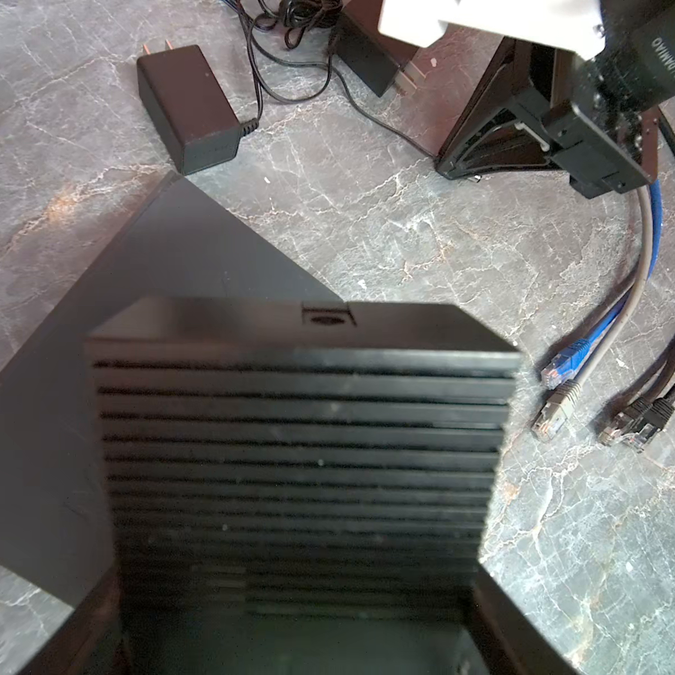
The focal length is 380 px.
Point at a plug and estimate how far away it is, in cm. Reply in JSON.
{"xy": [200, 130], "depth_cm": 18.9}
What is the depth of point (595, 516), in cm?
24.3
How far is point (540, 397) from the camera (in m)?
0.249
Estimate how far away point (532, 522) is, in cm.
22.9
